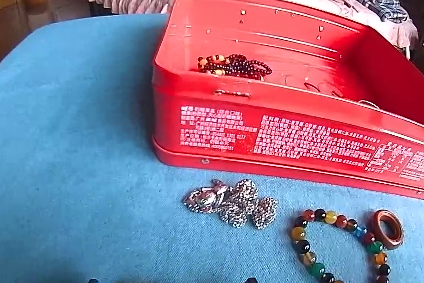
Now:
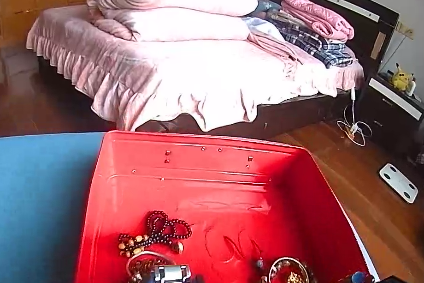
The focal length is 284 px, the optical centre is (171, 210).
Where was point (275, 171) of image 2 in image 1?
[345, 47]
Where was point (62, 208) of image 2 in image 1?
[136, 52]
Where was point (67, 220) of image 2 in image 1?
[140, 59]
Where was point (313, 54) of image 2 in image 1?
[367, 6]
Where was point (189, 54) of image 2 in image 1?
out of view
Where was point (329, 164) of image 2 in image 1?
hidden
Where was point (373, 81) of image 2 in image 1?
out of view
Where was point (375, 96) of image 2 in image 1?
out of view
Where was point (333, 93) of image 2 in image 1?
hidden
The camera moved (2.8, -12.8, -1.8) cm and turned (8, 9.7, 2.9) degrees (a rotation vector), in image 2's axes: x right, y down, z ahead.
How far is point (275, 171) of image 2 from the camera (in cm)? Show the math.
Same point in image 1: (345, 47)
Lens distortion: too large to triangulate
Depth by eye ≈ 35.3 cm
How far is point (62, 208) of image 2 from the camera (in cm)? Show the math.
Same point in image 1: (136, 52)
Lens distortion: too large to triangulate
Depth by eye ≈ 30.3 cm
